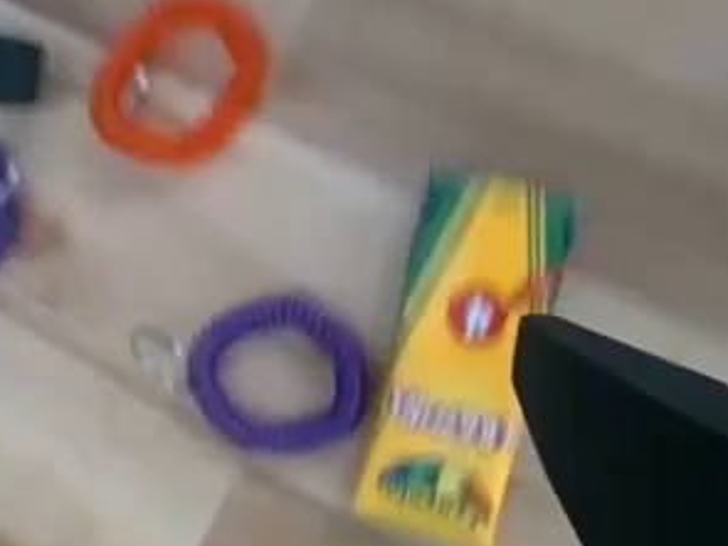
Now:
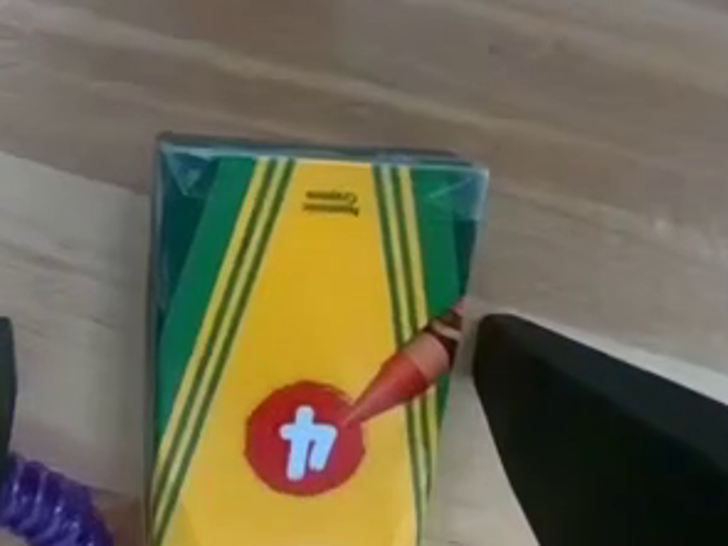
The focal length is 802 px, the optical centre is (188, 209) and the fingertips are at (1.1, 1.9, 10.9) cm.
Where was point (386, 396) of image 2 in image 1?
[517, 304]
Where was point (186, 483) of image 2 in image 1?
[415, 331]
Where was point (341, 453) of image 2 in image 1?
[492, 328]
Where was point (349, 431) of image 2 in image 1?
[497, 318]
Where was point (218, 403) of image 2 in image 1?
[436, 294]
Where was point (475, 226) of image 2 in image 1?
[574, 227]
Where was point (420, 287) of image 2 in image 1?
[543, 251]
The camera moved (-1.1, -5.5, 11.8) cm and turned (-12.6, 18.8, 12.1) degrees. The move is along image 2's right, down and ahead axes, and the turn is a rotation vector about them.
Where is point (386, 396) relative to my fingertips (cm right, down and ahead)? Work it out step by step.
In image 1: (517, 304)
Lens distortion: small
Corrected for the turn = (517, 304) rotated by (12.6, -18.8, -12.1) degrees = (232, 87)
Shift in y = 87 − 396 = -309 px
Pixels from centre = 87 − 209 = -122 px
Depth = (focal length × move down − pixels from centre × move ahead) / shift = (802 × (-5.5) − (-122) × 11.8) / (-309) = (-4411 − (-1439.6)) / (-309) = -2971.4 / (-309) = 9.6 cm
Right of the camera = (x − centre x) × depth / focal length = (386 − 188) × 9.6 / 802 = 2.4 cm
Down from the camera = (y − centre y) × depth / focal length = (396 − 209) × 9.6 / 802 = 2.2 cm
From the fingertips = (right, down, depth) − fingertips = (2.4, 2.2, 9.6) − (1.1, 1.9, 10.9) = (1.3, 0.3, -1.3) cm
If I closed now, would that point be between the fingertips? yes
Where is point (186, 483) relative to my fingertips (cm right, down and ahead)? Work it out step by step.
In image 1: (415, 331)
Lens distortion: small
Corrected for the turn = (415, 331) rotated by (12.6, -18.8, -12.1) degrees = (148, 131)
Shift in y = 131 − 483 = -352 px
Pixels from centre = 131 − 209 = -78 px
Depth = (focal length × move down − pixels from centre × move ahead) / shift = (802 × (-5.5) − (-78) × 11.8) / (-352) = (-4411 − (-920.4)) / (-352) = -3490.6 / (-352) = 9.9 cm
Right of the camera = (x − centre x) × depth / focal length = (186 − 188) × 9.9 / 802 = 0.0 cm
Down from the camera = (y − centre y) × depth / focal length = (483 − 209) × 9.9 / 802 = 3.4 cm
From the fingertips = (right, down, depth) − fingertips = (0.0, 3.4, 9.9) − (1.1, 1.9, 10.9) = (-1.1, 1.5, -1.0) cm
If I closed now, would that point be between the fingertips? maybe
